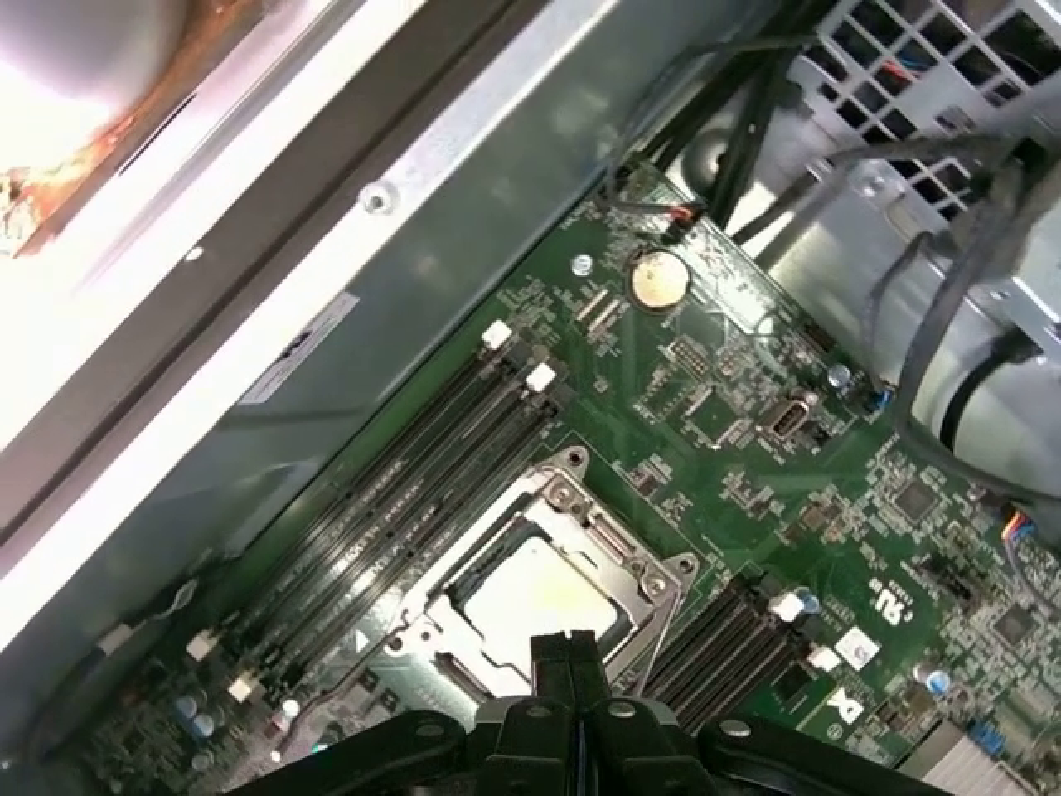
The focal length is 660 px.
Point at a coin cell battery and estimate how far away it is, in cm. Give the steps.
Position in the image: (658, 279)
Endpoints: (629, 281), (690, 281)
Apparent size = 690 - 629 = 61 px
Real size ≈ 2.1 cm
Distance from the camera = focal length × real size / apparent size = 660 × 2.1 / 61 = 22.7 cm
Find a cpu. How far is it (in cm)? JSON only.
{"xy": [539, 599], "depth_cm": 23.0}
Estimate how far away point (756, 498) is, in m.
0.24
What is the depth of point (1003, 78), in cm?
18.0
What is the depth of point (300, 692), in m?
0.24
